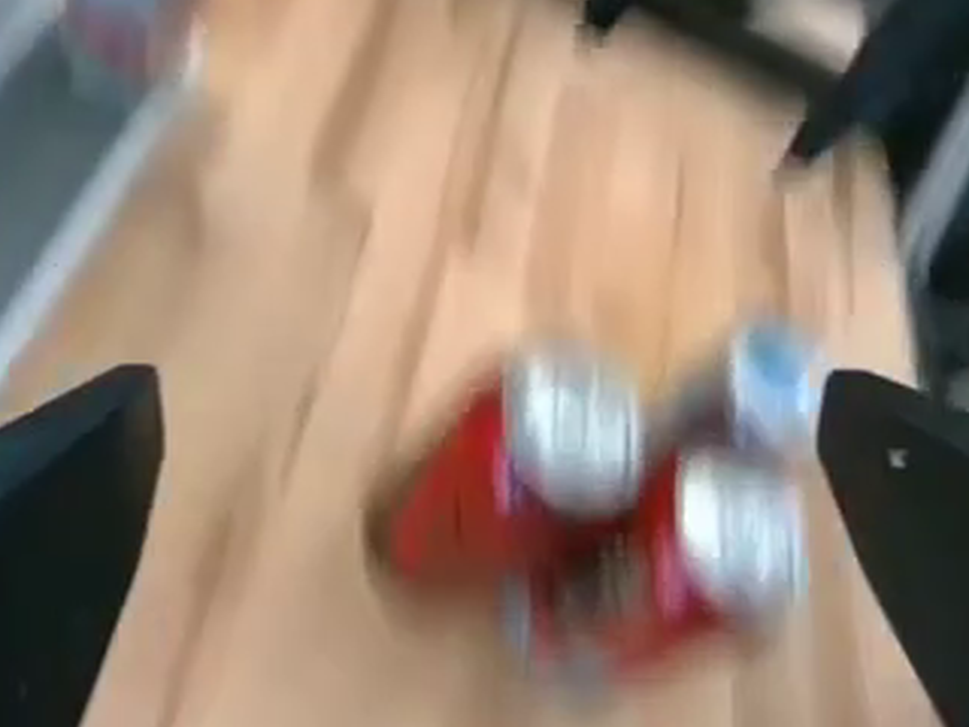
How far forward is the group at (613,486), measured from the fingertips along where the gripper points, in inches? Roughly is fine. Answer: About 7 inches along the axis.
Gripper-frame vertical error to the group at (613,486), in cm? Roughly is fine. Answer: Go 13 centimeters down.
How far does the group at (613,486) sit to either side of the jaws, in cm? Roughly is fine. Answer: About 6 centimeters to the right, I think.
